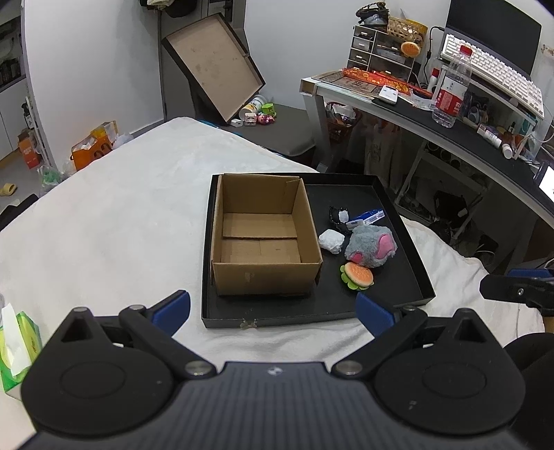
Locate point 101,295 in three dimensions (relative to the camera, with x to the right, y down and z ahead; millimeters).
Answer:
(-307, 115, 377)

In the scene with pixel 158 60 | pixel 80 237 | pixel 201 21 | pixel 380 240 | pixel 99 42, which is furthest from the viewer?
pixel 158 60

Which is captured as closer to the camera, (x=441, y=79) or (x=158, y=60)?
(x=441, y=79)

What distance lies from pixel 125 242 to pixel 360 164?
0.97 metres

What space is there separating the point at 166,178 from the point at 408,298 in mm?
619

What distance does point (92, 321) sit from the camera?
0.07 meters

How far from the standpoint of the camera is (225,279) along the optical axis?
1.173 ft

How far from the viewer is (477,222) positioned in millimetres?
778

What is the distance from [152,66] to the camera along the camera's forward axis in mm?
1379

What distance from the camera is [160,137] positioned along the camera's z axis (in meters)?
0.75

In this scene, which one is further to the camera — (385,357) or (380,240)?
(380,240)

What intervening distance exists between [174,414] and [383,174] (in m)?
0.96

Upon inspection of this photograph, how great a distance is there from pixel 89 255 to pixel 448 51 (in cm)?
101.0

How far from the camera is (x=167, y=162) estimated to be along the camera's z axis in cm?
66.0

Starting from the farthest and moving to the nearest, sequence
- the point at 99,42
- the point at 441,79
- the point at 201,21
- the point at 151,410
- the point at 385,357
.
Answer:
the point at 99,42, the point at 201,21, the point at 441,79, the point at 385,357, the point at 151,410

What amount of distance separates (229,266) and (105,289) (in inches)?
10.06

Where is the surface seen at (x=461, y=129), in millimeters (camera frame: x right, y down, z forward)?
(509, -276, 522)

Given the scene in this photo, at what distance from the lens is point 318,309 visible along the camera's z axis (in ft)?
1.34

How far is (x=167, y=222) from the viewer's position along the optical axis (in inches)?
20.03

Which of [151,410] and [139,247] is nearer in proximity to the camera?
[151,410]

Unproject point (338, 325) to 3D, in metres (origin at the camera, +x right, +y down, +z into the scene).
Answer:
(0.104, 0.152, 0.386)

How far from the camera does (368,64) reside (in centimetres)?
68.9

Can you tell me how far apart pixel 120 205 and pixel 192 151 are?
27.0cm
